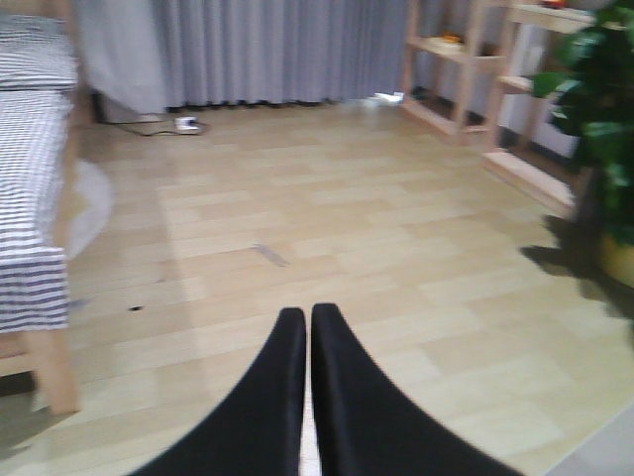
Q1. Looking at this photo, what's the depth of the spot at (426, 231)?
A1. 2.017 meters.

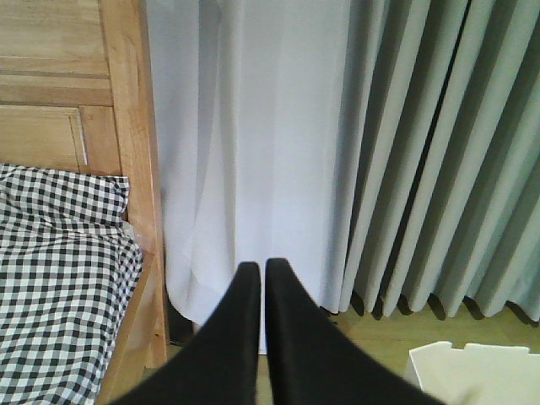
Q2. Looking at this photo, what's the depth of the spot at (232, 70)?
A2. 0.825 meters.

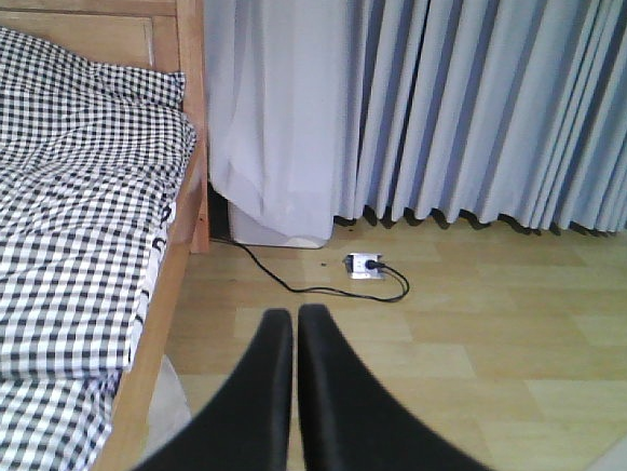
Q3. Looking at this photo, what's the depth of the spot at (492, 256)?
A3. 1.887 meters.

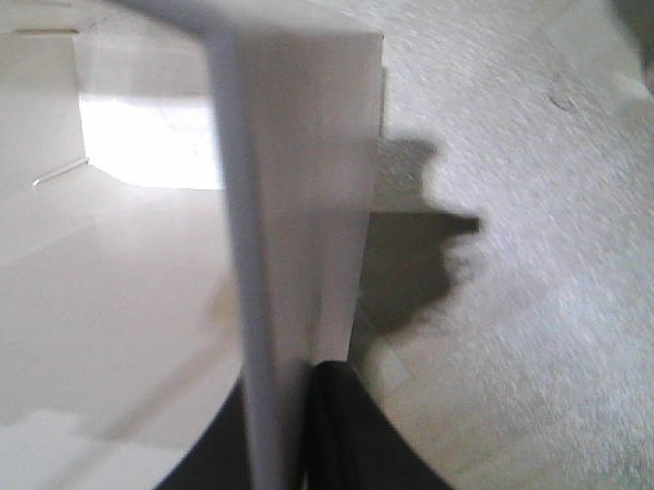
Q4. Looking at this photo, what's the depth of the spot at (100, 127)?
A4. 0.659 meters.

